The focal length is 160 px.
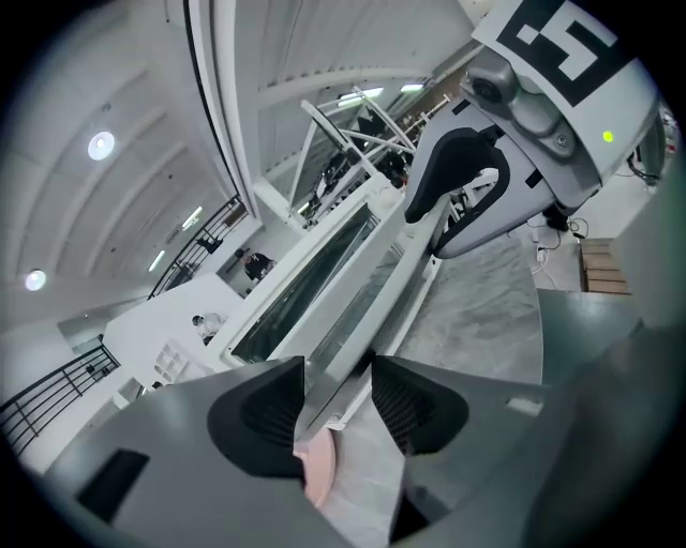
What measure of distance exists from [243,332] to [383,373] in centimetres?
17.0

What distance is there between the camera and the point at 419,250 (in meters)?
0.108

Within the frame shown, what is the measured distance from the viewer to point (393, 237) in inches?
5.35

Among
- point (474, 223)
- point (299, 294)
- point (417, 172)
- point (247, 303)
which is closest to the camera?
point (474, 223)

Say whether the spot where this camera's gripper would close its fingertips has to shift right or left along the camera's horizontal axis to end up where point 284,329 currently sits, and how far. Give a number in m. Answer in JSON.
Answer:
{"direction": "left", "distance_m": 0.092}

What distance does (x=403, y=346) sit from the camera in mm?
294

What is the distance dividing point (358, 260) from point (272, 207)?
2.981 metres

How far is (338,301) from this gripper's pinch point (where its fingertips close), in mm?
37

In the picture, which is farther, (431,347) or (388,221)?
(431,347)

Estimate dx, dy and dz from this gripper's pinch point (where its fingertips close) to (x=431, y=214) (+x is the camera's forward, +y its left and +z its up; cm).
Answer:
(1.3, -6.8, 10.6)

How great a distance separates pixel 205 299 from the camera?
2794mm

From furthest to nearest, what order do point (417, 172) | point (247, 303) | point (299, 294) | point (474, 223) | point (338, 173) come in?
point (338, 173), point (299, 294), point (247, 303), point (417, 172), point (474, 223)

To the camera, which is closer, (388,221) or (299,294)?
(388,221)

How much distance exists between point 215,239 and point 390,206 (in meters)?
5.563

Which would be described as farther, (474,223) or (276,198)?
(276,198)

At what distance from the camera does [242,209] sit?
4368 mm

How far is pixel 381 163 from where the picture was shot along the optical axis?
1452mm

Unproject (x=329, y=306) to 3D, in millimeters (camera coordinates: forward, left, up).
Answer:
(115, 9, -22)

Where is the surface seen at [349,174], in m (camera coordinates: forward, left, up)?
(1.066, -0.059, 0.733)

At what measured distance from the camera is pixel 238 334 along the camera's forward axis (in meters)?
0.169

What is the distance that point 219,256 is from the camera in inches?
161.92

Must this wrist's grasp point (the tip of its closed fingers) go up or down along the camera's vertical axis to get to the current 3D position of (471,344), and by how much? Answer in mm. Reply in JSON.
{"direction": "down", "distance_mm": 53}

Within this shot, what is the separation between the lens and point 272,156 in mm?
2504

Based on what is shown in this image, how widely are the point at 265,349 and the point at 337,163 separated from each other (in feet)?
4.910

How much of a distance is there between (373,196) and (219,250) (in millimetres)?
5369

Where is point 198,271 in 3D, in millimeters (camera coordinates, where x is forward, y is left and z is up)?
(3864, 4201, 128)

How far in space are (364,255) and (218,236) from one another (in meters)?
5.674
